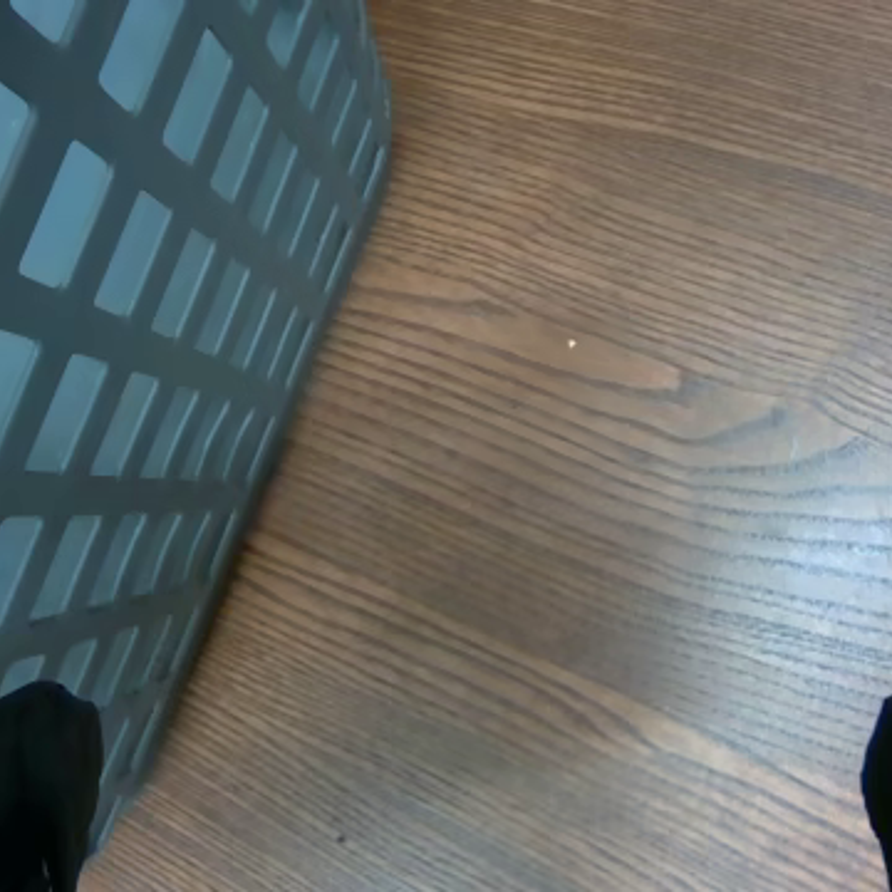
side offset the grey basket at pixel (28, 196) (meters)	0.076 to the left
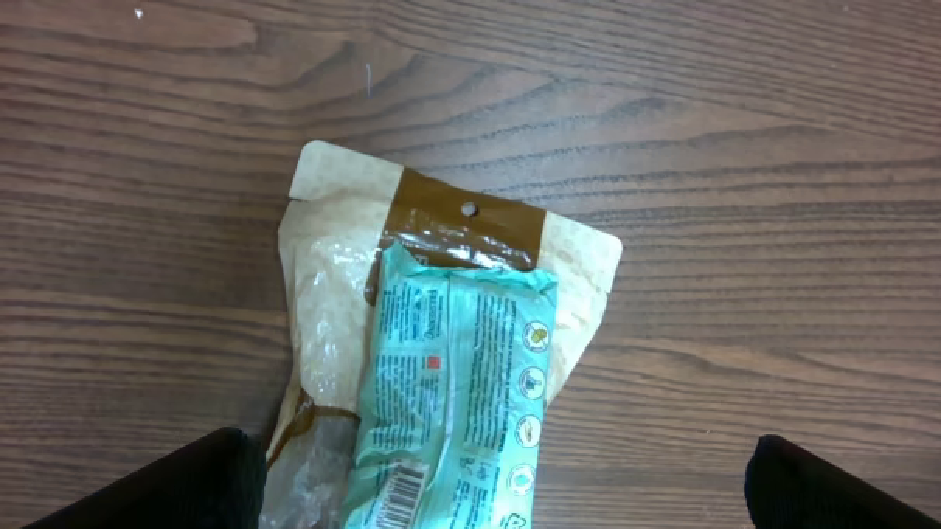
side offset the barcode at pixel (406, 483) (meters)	0.036 to the left
